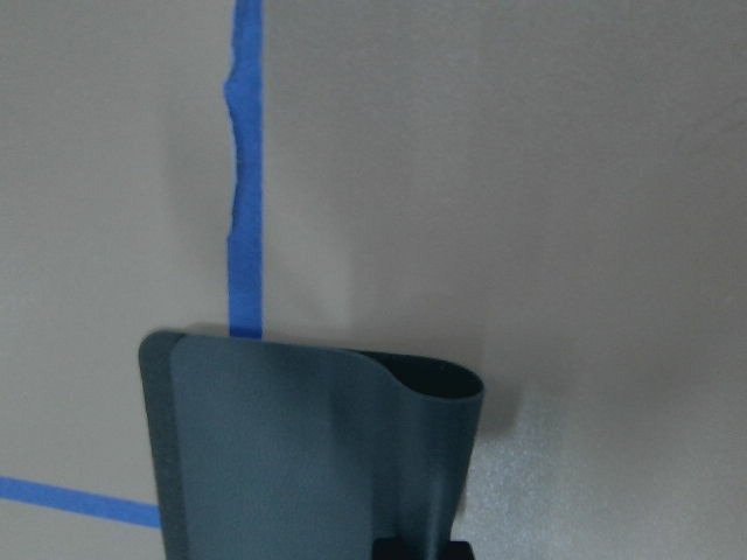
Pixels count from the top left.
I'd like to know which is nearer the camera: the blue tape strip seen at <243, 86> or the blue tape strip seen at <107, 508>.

blue tape strip seen at <243, 86>

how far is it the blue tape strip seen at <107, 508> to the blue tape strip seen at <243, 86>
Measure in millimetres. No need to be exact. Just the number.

160

